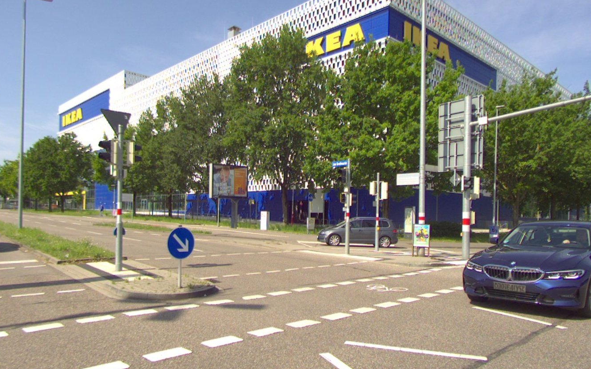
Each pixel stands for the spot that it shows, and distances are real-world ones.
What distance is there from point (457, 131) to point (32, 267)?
16382 millimetres

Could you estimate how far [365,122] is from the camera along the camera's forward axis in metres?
33.0

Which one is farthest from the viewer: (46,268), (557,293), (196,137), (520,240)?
(196,137)

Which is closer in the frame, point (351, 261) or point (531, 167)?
point (351, 261)

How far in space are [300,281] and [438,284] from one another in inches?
120

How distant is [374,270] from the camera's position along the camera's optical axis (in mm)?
12107

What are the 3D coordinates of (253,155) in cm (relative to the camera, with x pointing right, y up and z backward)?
(-406, 272, -4228)

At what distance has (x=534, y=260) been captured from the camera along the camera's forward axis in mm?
7052

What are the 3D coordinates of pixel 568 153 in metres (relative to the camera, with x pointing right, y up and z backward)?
(19.89, 2.10, -34.35)

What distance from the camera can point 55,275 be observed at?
31.2 feet

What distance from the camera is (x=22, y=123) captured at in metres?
21.8

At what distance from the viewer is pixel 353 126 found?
112ft

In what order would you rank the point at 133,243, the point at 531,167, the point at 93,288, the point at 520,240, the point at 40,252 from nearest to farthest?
1. the point at 93,288
2. the point at 520,240
3. the point at 40,252
4. the point at 133,243
5. the point at 531,167

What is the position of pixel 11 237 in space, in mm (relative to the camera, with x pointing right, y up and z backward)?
(-12665, -2256, -18485)

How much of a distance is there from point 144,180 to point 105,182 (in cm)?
1195

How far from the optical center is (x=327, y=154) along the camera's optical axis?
1547 inches

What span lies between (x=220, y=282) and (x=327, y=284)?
91.6 inches

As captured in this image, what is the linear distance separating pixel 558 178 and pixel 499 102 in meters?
10.8

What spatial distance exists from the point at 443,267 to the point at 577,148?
3005 cm

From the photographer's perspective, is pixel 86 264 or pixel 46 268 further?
pixel 86 264

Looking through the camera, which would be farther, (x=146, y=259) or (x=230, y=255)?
(x=230, y=255)

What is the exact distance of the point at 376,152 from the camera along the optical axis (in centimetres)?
3089

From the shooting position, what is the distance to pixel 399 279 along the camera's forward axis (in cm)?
1053
